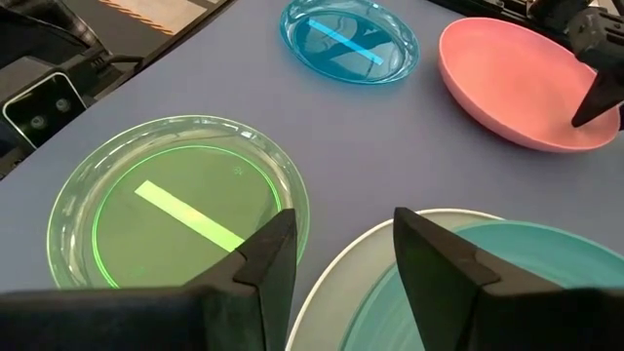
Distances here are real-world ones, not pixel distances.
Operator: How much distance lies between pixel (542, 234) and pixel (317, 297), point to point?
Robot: The distance from pixel (542, 234) to pixel (317, 297) is 6.0 in.
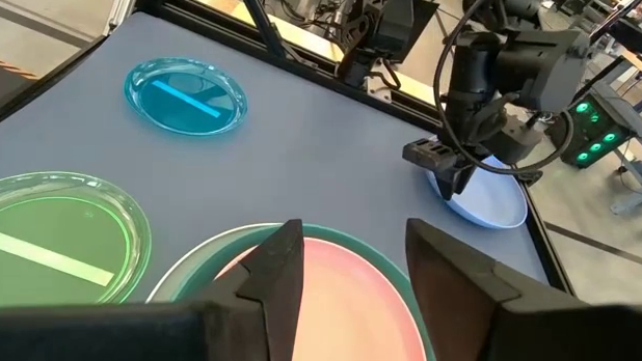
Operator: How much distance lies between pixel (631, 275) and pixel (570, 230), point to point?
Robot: The distance from pixel (631, 275) to pixel (570, 230) is 21.1 in.
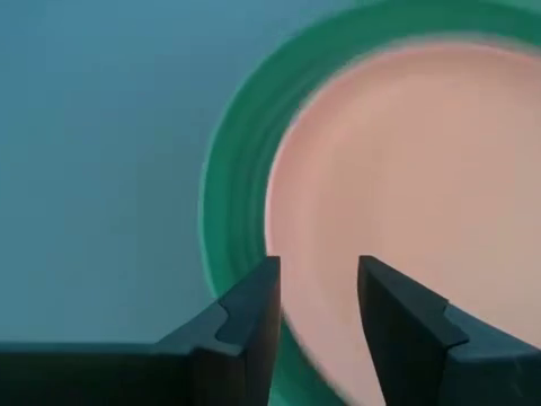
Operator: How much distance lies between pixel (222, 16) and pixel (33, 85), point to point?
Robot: The distance from pixel (222, 16) to pixel (33, 85) is 5.8 in.
